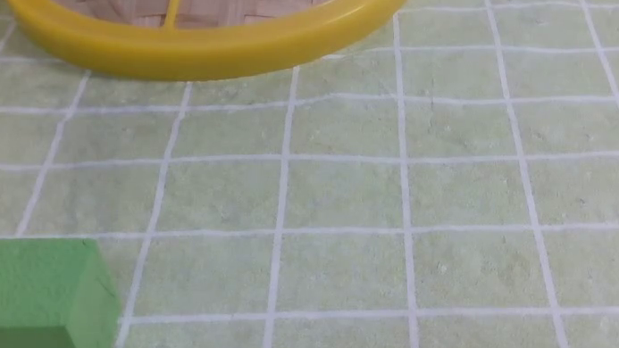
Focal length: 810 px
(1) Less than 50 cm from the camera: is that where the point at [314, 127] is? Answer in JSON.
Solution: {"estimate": true}
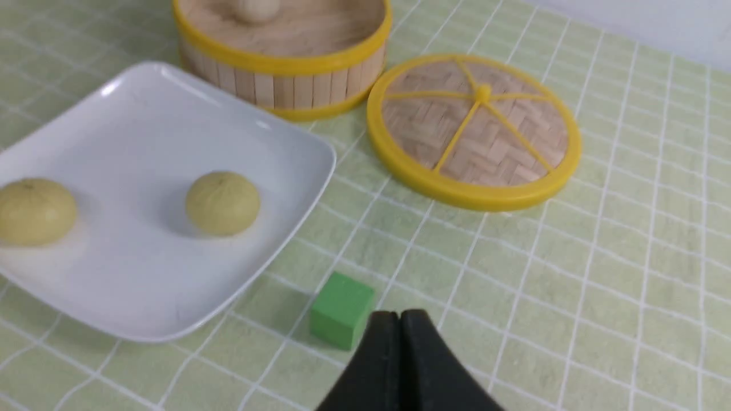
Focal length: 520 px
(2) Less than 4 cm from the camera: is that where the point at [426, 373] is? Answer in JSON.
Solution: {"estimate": false}
